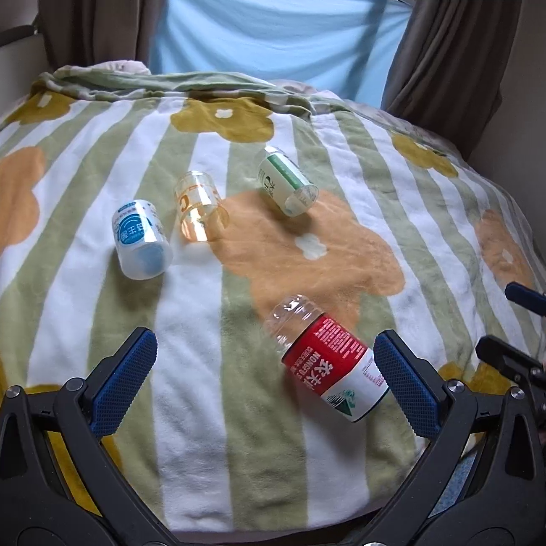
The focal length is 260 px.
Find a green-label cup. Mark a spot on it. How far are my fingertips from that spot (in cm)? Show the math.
Where the fingertips would meet: at (266, 324), depth ≈ 13.1 cm
Green-label cup: at (287, 181), depth ≈ 35.1 cm
Forward = object depth − fingertip depth = 35.1 − 13.1 = 22.0 cm
Right of the fingertips ≈ 3.0 cm
Down from the fingertips ≈ -14.1 cm
Distance = √(forward² + right² + down²) = √(22.0² + 3.0² + (-14.1)²) = 26.3 cm
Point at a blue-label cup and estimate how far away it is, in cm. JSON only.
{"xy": [140, 240], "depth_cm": 23.6}
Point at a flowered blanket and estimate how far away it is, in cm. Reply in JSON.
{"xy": [191, 336], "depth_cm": 23.7}
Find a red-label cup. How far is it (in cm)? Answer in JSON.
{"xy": [329, 366], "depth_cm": 19.3}
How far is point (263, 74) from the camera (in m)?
0.935
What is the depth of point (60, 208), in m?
0.299
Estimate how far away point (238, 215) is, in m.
0.360
